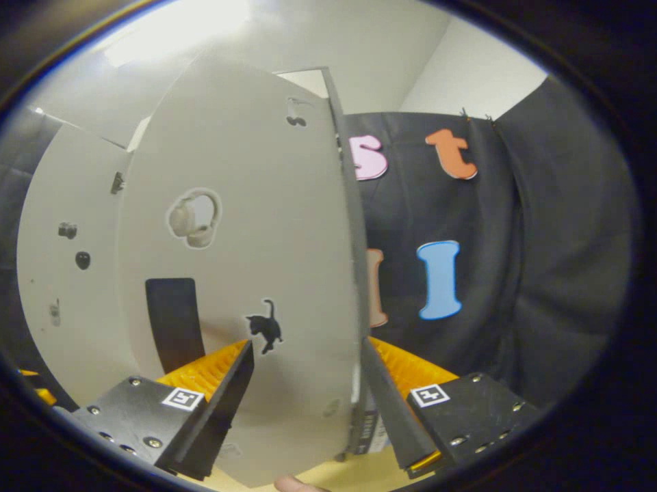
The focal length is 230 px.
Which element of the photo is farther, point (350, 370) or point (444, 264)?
point (444, 264)

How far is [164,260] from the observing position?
0.399 ft

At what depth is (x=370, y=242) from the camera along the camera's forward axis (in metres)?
0.763

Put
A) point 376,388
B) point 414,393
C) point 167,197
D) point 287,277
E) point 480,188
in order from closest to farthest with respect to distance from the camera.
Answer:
point 414,393, point 376,388, point 167,197, point 287,277, point 480,188

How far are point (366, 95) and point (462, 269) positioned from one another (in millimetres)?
1969

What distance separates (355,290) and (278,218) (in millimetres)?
149

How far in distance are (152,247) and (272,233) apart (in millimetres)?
108

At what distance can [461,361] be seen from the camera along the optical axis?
26.54 inches

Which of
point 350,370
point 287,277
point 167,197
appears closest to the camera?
point 167,197

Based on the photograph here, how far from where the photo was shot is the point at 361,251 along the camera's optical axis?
28.6cm

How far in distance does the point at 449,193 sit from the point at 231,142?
793 millimetres

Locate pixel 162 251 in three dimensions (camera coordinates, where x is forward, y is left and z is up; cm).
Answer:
(12.1, 11.6, -0.4)

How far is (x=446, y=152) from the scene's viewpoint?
73.5 cm

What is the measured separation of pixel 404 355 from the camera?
0.114m

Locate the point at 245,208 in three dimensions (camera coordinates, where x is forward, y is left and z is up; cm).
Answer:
(18.0, 7.3, 3.8)

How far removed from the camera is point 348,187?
0.293 meters

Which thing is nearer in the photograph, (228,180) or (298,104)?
(228,180)

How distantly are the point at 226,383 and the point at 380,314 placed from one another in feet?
2.396

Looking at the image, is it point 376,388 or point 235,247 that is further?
point 235,247

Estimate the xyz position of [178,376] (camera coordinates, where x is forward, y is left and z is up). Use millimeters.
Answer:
(73, 74, -77)

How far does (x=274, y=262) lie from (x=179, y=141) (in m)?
0.154

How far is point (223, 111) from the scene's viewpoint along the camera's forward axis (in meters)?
0.167

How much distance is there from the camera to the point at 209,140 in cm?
15.6
